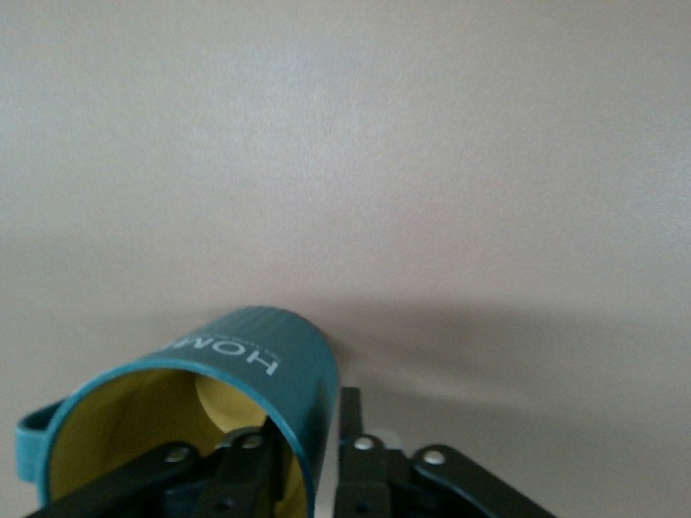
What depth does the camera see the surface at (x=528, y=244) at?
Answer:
~20 cm.
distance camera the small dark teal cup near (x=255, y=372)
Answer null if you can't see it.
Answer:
~13 cm.
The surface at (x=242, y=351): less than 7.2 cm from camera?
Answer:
No.
